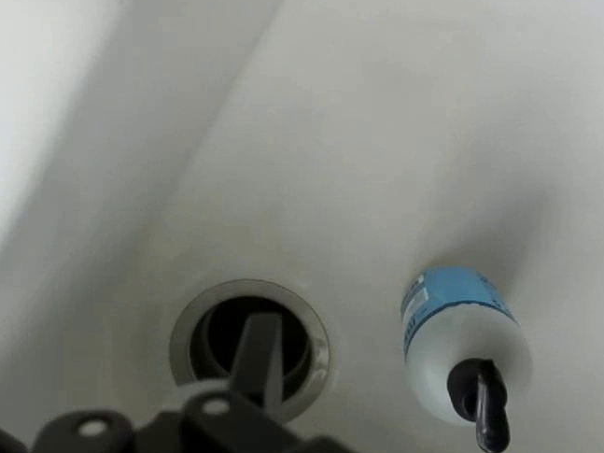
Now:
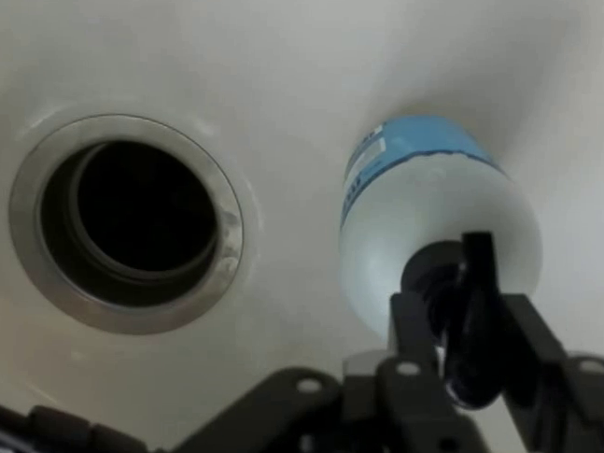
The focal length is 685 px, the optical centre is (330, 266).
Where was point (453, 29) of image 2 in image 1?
[465, 209]
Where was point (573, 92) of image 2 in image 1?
[552, 243]
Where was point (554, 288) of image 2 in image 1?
[557, 378]
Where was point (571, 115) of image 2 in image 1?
[553, 258]
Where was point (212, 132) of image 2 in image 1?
[307, 285]
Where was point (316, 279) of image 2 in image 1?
[383, 381]
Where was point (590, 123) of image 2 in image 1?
[567, 263]
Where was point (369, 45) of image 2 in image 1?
[410, 223]
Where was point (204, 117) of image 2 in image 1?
[302, 276]
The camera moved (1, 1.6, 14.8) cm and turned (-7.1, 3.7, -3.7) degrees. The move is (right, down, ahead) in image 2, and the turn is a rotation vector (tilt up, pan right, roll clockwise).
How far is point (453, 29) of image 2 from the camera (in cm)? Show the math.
Same point in image 1: (465, 209)
Lens distortion: small
Without the rotation = (465, 209) rotated by (7.1, -3.7, 3.7) degrees = (428, 131)
Shift in y = 131 - 29 = 102 px
Pixels from centre = 131 - 266 = -135 px
Depth = (focal length * move down - pixels from centre * move ahead) / shift = (685 * 1.6 - (-135) * 14.8) / 102 = (1096 - (-1998)) / 102 = 3094 / 102 = 30.3 cm
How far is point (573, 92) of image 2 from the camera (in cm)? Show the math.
Same point in image 1: (552, 243)
Lens distortion: small
Without the rotation = (552, 243) rotated by (7.1, -3.7, 3.7) degrees = (510, 171)
Shift in y = 171 - 92 = 79 px
Pixels from centre = 171 - 266 = -95 px
Depth = (focal length * move down - pixels from centre * move ahead) / shift = (685 * 1.6 - (-95) * 14.8) / 79 = (1096 - (-1406)) / 79 = 2502 / 79 = 31.7 cm
